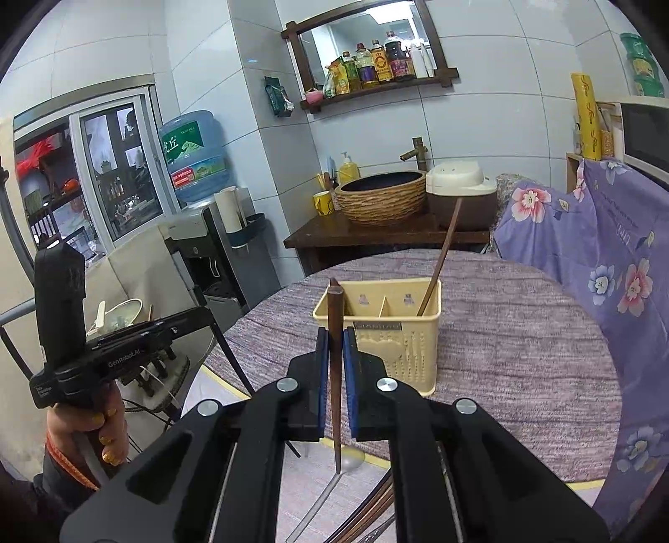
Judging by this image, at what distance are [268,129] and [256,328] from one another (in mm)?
828

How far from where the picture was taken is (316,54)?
975 millimetres

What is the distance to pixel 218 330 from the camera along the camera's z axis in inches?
8.33

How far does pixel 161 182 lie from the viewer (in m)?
0.995

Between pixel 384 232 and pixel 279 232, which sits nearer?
pixel 384 232

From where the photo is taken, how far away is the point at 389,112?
1.013m

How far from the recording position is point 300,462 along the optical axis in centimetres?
26.4

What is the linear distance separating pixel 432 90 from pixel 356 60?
0.371 m

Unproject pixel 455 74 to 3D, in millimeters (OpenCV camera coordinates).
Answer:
(508, -824, 758)

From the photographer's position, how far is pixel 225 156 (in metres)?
1.009

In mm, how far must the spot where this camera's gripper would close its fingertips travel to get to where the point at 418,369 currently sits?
205

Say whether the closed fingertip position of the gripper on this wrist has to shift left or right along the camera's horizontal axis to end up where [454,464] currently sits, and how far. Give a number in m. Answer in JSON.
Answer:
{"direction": "right", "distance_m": 0.031}

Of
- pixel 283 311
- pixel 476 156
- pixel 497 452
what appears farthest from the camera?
pixel 476 156

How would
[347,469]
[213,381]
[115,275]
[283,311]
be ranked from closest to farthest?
[347,469]
[213,381]
[283,311]
[115,275]

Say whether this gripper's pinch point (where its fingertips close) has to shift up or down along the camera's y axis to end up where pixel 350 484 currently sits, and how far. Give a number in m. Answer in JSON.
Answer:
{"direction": "down", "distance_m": 0.217}

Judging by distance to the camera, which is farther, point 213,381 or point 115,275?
point 115,275

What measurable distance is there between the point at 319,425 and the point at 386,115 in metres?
1.254

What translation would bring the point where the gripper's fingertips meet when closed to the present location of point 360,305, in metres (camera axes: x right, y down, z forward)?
(0.033, 0.012, 0.213)

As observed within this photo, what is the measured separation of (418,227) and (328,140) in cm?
72.0

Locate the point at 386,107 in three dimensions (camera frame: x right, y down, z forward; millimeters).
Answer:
(241, -753, 1003)

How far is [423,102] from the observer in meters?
0.923

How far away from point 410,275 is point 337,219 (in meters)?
0.608

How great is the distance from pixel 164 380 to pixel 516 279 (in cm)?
95.2

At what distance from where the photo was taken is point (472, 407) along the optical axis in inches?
2.41

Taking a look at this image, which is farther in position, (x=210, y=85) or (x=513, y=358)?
(x=210, y=85)

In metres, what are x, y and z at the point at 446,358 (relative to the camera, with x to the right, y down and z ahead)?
(0.173, 0.137, 0.355)

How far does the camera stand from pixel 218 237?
3.075 ft
